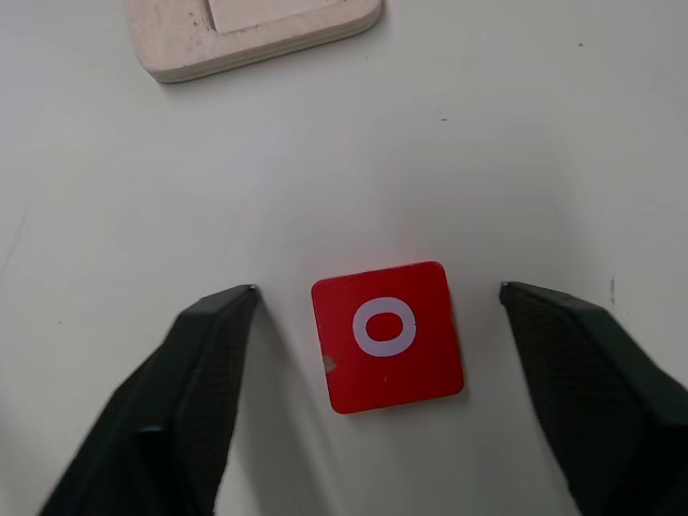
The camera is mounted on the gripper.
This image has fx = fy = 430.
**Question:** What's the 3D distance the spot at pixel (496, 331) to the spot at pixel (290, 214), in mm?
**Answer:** 57 mm

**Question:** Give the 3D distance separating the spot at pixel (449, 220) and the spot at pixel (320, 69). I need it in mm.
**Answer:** 49 mm

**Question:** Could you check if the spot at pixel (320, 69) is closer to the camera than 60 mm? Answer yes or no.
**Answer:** no

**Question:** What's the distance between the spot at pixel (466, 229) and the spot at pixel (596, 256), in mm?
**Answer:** 34 mm

